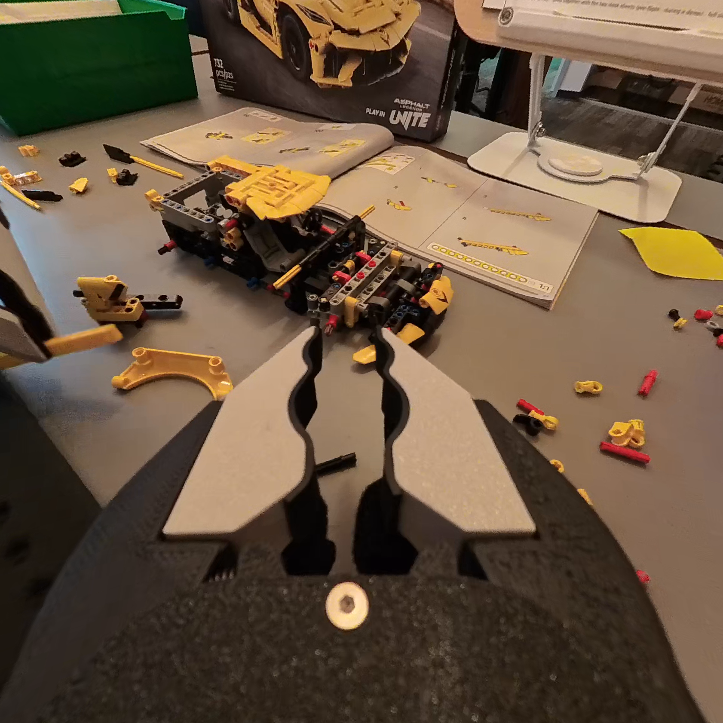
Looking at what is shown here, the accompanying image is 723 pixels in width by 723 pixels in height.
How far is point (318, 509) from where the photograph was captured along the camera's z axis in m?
0.169

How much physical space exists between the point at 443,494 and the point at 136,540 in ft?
0.189

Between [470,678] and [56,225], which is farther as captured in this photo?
[56,225]

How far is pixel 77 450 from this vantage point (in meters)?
0.183

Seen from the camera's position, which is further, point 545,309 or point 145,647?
point 545,309

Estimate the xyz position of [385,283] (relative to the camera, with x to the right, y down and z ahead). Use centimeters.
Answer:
(1.8, -5.9, 26.4)

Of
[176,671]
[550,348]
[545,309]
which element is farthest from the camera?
[545,309]

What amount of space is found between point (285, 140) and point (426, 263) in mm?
284

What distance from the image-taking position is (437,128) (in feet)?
1.584

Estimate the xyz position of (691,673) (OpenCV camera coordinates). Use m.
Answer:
(0.131, 0.124, 0.139)

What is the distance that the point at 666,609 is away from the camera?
0.153 metres

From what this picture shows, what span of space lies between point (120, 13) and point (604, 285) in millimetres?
848

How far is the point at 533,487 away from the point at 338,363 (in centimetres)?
17.0

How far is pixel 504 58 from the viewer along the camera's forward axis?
1.254m

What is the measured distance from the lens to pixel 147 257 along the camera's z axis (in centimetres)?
29.5

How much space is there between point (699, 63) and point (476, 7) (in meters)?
0.205

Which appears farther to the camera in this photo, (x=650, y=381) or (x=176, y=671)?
(x=650, y=381)

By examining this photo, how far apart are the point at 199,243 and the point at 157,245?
0.054 metres

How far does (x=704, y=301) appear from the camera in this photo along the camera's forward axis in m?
0.292

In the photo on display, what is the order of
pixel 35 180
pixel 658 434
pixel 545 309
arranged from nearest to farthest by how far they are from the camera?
pixel 658 434 → pixel 545 309 → pixel 35 180

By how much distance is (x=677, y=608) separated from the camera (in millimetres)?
153

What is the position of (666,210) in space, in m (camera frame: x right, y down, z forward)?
(0.327, -0.163, 0.384)

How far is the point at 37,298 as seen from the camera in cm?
18.3
